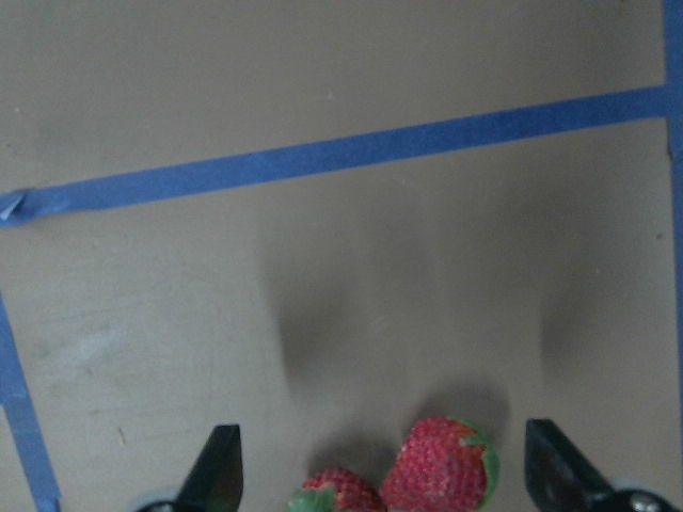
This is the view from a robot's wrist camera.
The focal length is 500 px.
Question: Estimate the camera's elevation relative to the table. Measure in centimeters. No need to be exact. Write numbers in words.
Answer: sixteen centimetres

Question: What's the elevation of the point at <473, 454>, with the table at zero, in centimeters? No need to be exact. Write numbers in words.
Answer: two centimetres

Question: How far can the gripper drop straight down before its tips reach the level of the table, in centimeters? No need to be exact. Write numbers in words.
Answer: two centimetres

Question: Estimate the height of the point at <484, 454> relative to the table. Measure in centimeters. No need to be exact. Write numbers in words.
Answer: two centimetres

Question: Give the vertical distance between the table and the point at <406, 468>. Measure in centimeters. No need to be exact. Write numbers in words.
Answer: two centimetres

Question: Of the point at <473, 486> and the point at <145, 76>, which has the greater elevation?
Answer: the point at <473, 486>

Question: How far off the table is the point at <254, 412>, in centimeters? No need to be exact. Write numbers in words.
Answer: zero centimetres

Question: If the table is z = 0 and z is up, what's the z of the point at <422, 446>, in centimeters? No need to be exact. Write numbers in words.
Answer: two centimetres

